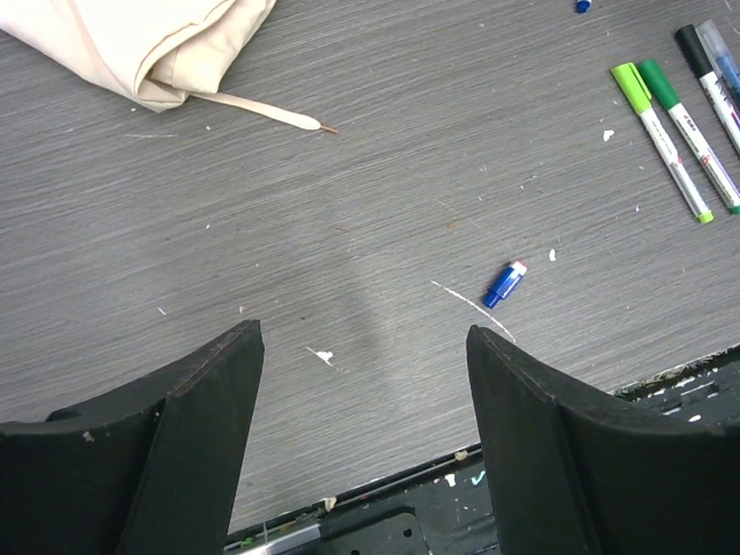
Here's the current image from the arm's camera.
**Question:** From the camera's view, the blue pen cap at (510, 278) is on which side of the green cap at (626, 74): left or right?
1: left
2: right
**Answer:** 1

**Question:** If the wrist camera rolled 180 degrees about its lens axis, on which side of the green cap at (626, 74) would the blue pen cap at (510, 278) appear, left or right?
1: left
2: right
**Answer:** 2

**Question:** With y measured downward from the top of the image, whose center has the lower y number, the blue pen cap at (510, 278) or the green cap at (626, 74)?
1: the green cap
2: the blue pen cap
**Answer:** 1

